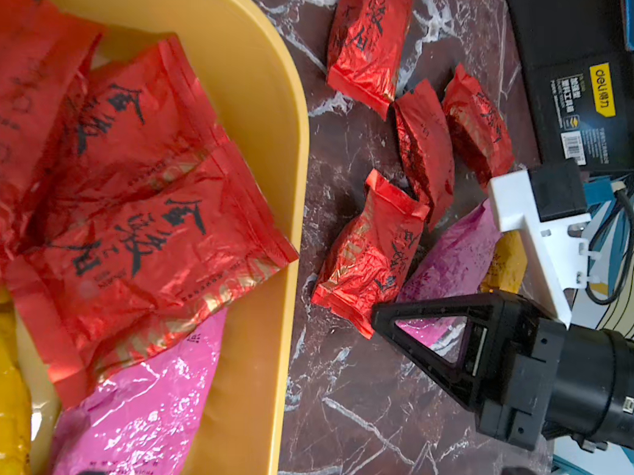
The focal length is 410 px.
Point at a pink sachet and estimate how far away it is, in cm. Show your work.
Location: (127, 434)
Edge pixels: (69, 409), (188, 451)
Apparent size = √((188 − 69)² + (451 − 409)²) = 126 px
True size ≈ 5.4 cm
Distance from the camera = focal length × true size / apparent size = 410 × 5.4 / 126 = 17.6 cm
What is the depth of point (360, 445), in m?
0.33
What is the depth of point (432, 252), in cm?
34.2
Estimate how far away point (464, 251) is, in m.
0.33
